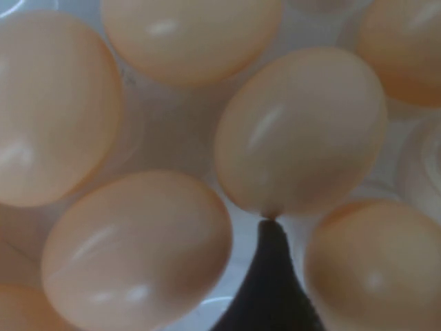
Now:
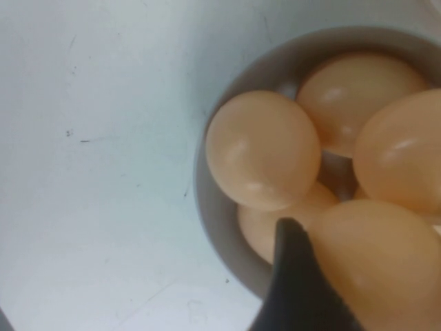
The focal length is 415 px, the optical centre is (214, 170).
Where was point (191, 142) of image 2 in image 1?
out of view
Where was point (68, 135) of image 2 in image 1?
out of view
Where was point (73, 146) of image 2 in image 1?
out of view
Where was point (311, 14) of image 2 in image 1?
out of view
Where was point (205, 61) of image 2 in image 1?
out of view
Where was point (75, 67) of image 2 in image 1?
out of view
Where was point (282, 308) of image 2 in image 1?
on the gripper
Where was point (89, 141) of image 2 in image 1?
out of view
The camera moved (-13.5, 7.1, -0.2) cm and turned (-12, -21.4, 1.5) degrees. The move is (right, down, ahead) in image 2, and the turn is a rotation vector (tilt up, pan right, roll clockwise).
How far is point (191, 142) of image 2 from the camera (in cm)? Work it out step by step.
In image 1: out of view, so can't triangulate
Estimated depth ≈ 22.8 cm
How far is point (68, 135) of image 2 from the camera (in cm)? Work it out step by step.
In image 1: out of view, so can't triangulate
Estimated depth ≈ 25.2 cm
